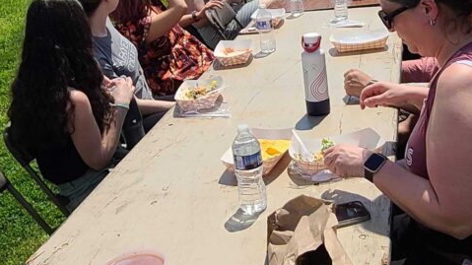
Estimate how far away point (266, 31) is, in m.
4.750
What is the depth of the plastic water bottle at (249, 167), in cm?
252.1
